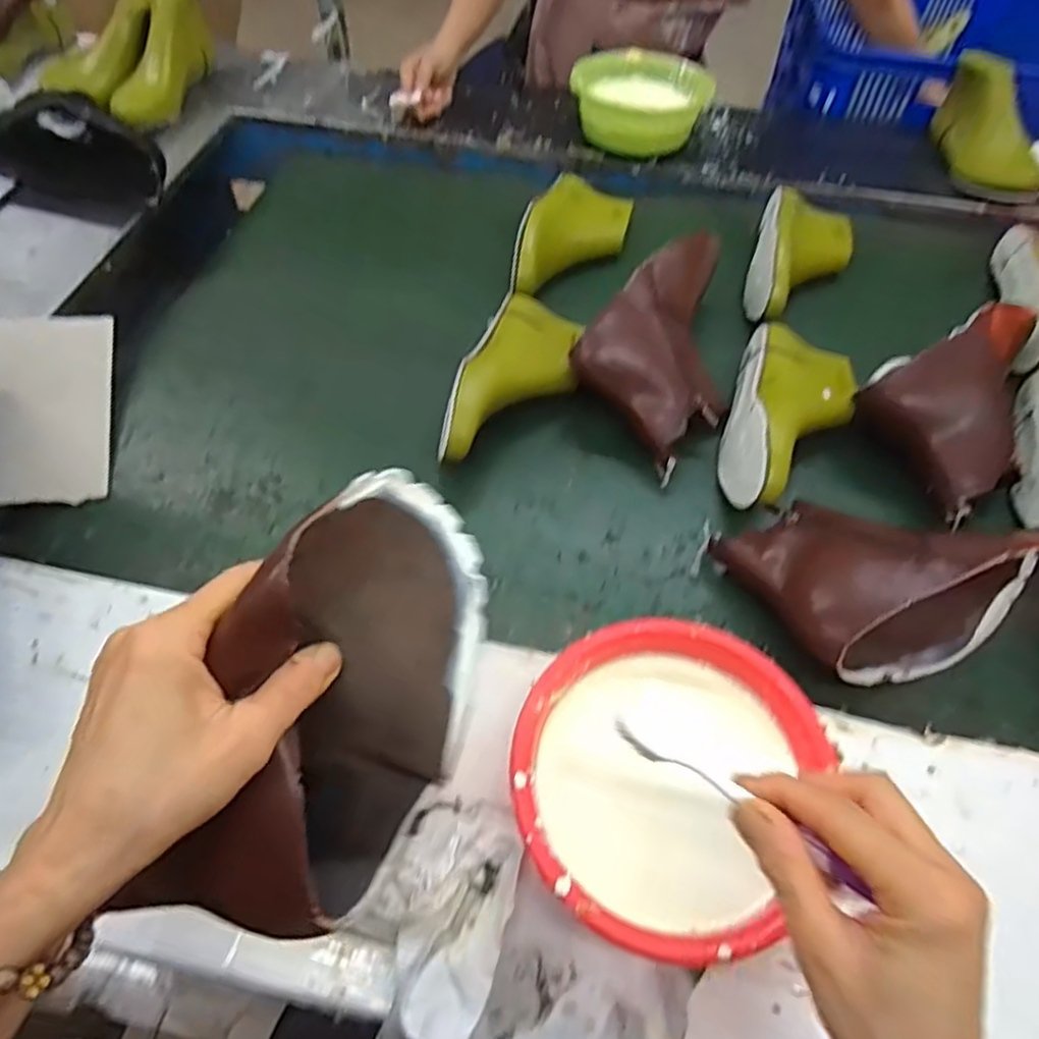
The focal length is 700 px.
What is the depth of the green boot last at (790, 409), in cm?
67.7
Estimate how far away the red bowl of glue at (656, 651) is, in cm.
44.9
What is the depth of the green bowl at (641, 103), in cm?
97.5
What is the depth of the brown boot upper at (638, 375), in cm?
71.8
